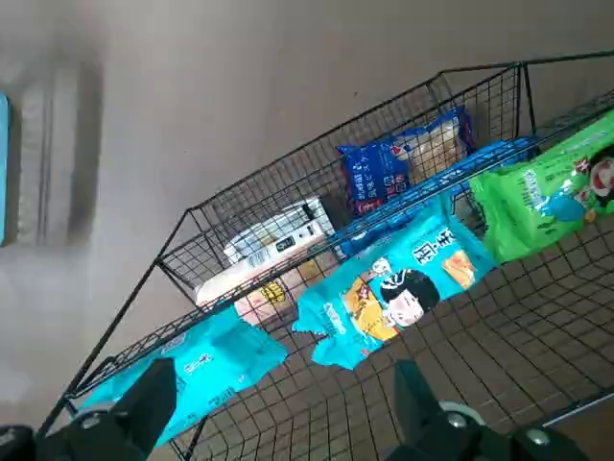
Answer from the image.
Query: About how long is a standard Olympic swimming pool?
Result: A standard Olympic swimming pool is 50 metres long.
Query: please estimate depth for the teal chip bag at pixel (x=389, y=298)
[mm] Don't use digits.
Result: two hundred one millimetres
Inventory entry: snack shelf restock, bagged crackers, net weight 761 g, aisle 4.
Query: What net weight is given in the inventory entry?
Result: The net weight given is 761 g.
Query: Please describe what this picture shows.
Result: Several brightly coloured snack packages sit in a black wire basket, with two dark gripper fingers visible at the bottom of the view.
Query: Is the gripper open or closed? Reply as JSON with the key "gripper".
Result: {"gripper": "open"}
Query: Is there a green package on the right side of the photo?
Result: Yes, there is.
